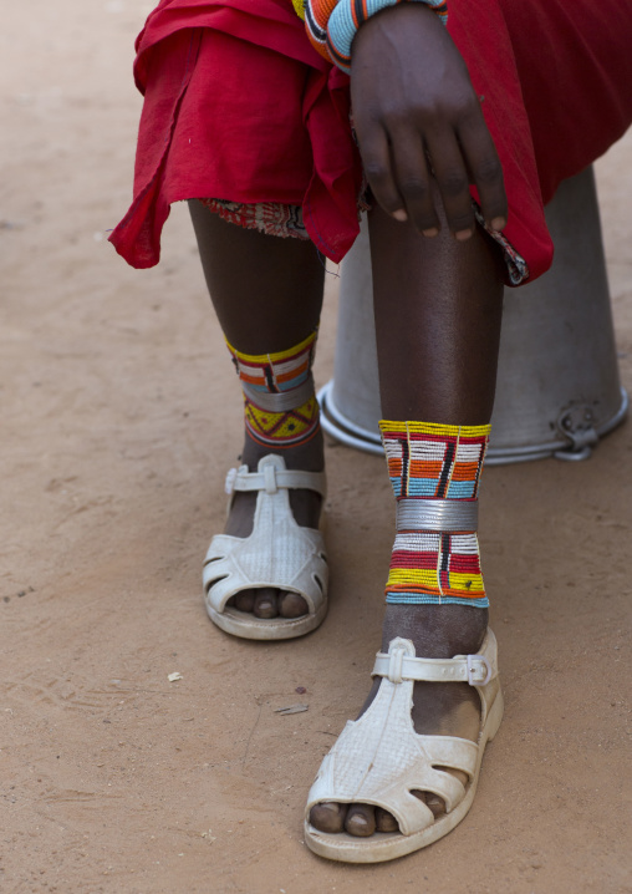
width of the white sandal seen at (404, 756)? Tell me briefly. Probably around 104 millimeters.
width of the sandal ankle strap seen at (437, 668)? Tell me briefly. Probably around 17 millimeters.
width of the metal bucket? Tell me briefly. Probably around 312 millimeters.
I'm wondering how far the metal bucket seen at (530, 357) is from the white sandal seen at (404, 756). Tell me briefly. That's roughly 575 millimeters.
